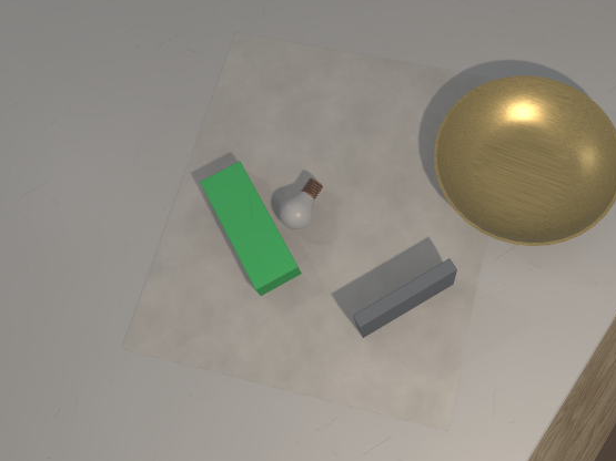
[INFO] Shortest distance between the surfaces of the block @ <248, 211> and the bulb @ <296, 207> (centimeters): 0.7
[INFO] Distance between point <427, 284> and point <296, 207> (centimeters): 14.9
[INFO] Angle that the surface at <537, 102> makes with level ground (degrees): 45
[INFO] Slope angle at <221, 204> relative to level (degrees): 0
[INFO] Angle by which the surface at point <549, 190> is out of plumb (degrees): 90
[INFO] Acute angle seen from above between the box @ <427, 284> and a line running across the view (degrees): 29
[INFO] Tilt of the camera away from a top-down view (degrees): 21
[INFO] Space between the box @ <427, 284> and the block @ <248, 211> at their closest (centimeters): 7.6
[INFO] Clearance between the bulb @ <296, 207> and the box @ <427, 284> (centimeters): 10.9
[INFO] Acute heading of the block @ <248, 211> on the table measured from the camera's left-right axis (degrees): 62
